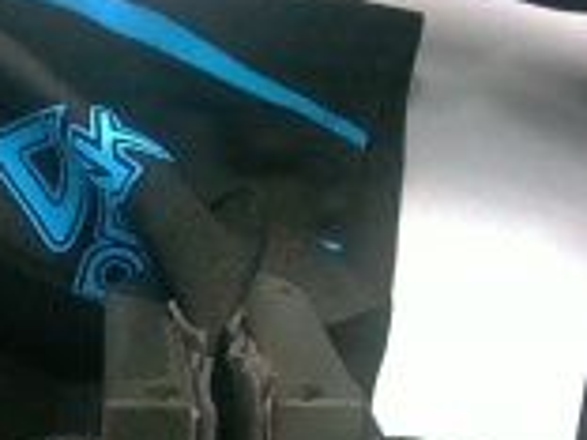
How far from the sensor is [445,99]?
11.73 inches

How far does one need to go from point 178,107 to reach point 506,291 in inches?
4.48

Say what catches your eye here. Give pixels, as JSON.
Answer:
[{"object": "blue logo", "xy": [77, 201]}]

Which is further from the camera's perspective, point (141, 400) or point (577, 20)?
point (577, 20)

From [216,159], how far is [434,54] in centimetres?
9.8

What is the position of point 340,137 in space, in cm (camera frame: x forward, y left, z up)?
(27.0, -1.3, 2.5)

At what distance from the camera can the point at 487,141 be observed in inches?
11.50

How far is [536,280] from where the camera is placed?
26.4 centimetres

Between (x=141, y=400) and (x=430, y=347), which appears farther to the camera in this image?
(x=430, y=347)

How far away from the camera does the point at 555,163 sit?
0.294 meters

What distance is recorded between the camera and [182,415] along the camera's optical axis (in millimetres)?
79

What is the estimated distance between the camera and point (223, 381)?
91 millimetres

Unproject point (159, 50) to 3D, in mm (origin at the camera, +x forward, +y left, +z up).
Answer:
(274, 45, 56)

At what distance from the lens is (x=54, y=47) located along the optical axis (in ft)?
0.871

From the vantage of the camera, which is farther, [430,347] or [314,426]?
[430,347]

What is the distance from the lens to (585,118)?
1.018 ft

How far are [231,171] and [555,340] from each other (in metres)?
0.106

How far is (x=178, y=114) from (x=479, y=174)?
0.323ft
